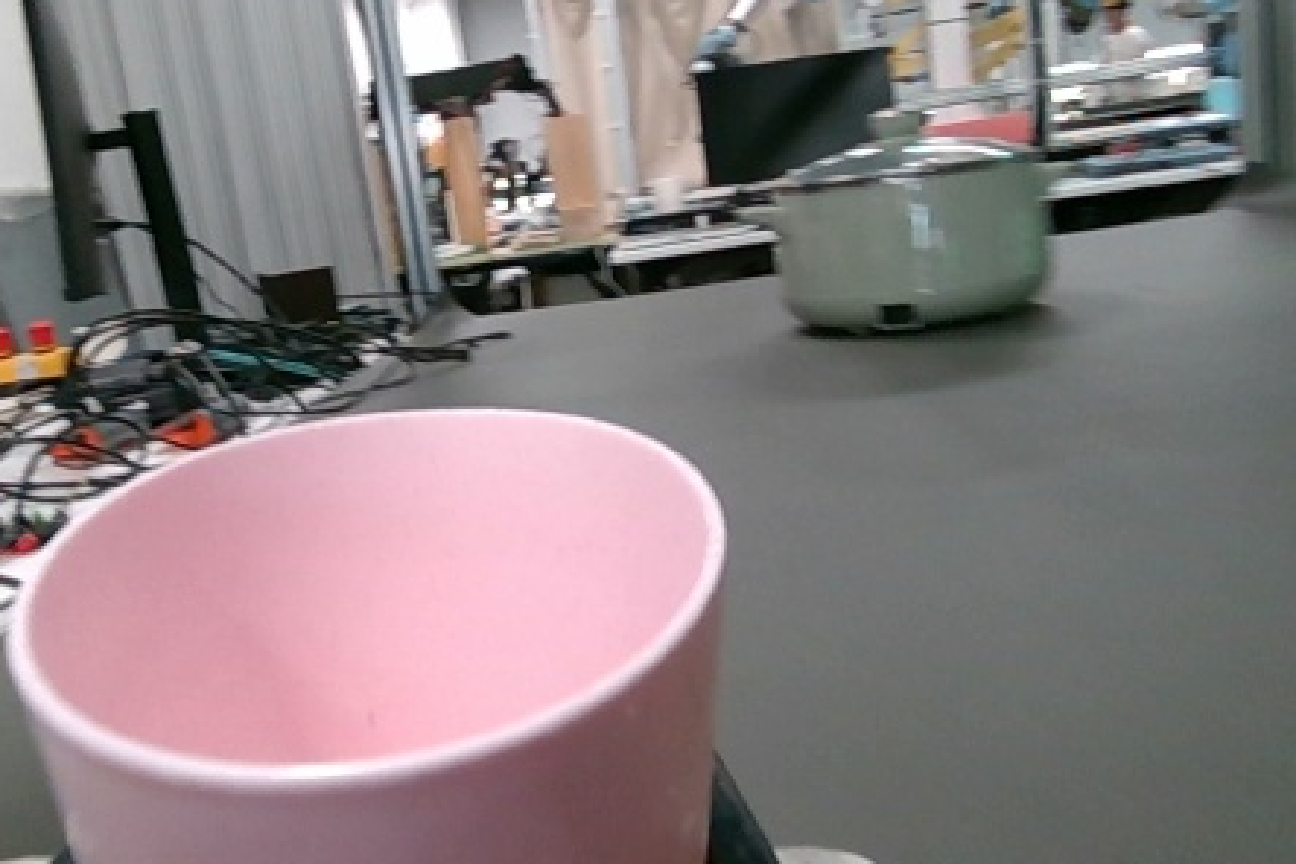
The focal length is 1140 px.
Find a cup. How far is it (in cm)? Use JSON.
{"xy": [369, 678], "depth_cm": 14.7}
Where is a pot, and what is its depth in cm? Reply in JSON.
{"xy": [906, 232], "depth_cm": 97.6}
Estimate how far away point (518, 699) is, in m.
0.144
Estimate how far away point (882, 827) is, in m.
0.298
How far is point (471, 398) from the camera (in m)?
1.031
